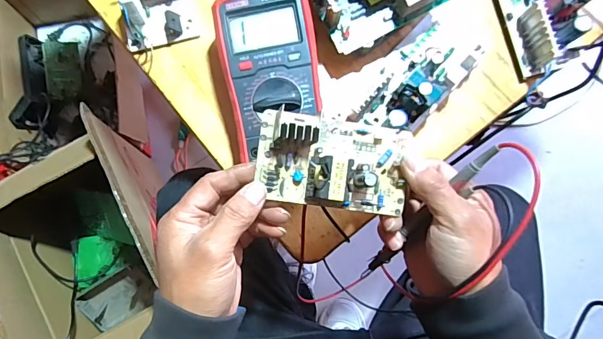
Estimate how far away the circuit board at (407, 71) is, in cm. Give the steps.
Opposite edges: (459, 32), (370, 125)
Real size: about 12.5 cm
Apparent size = sqrt((459 - 370)^2 + (125 - 32)^2) = 129 px
Focal length: about 400 px
Distance from the camera = focal length * real size / apparent size = 400 * 12.5 / 129 = 38.8 cm
